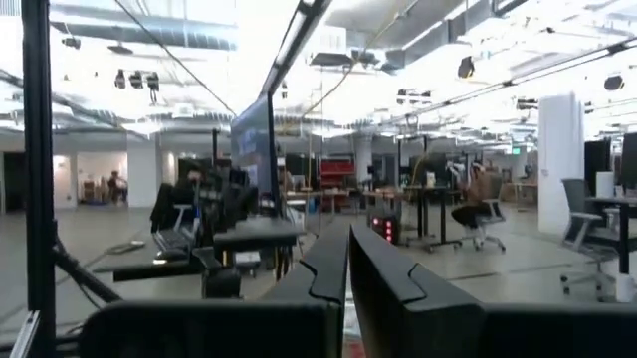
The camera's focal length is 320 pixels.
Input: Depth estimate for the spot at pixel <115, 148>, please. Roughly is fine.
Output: approx. 467 cm
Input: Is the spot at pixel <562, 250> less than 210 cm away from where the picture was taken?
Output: no
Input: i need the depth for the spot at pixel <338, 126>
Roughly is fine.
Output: approx. 537 cm
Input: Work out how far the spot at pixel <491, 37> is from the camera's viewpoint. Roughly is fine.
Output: approx. 391 cm
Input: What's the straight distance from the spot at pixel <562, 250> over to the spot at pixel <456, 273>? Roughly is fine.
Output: approx. 220 cm
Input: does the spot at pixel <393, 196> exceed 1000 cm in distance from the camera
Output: no
